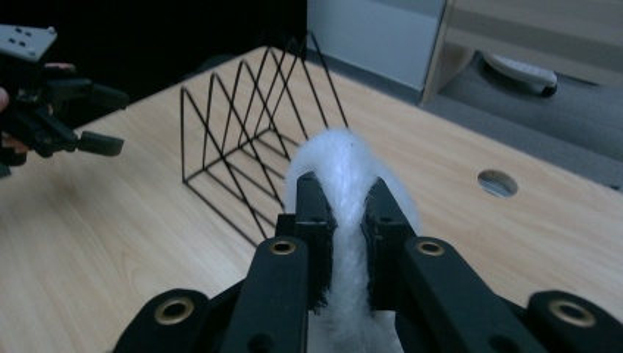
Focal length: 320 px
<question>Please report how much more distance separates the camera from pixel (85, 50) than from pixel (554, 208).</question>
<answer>36 inches</answer>
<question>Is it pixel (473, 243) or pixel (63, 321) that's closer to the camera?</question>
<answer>pixel (63, 321)</answer>
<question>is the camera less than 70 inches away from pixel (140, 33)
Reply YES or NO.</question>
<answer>YES</answer>
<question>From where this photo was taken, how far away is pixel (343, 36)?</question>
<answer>66 inches</answer>
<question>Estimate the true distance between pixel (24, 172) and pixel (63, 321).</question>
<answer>10 inches</answer>
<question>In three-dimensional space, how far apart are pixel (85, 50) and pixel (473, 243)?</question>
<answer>62 inches</answer>
